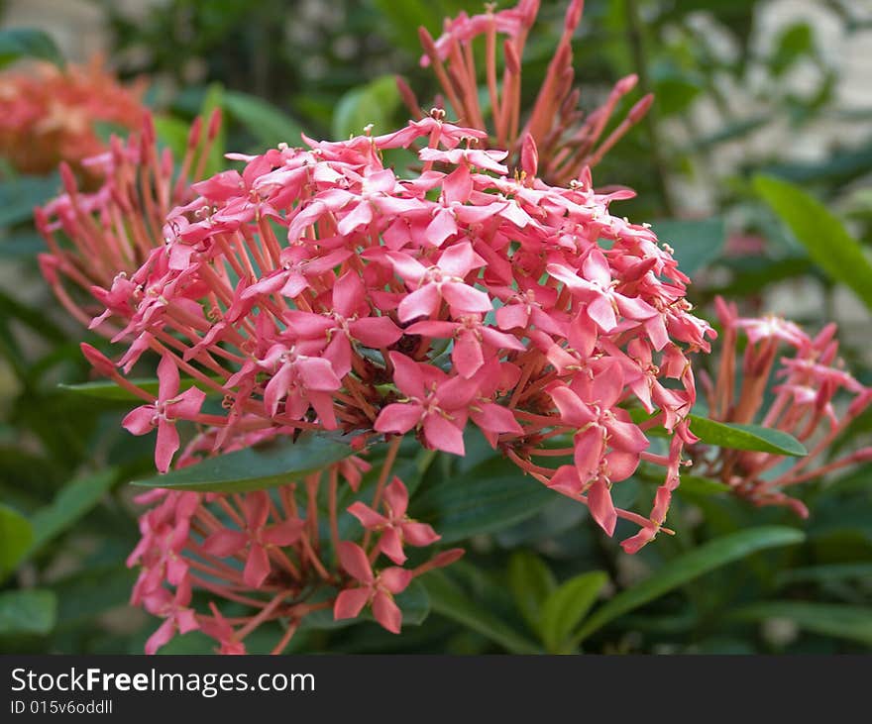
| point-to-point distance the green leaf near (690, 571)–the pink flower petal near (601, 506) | 98 millimeters |
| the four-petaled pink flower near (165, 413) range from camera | 271 millimeters |
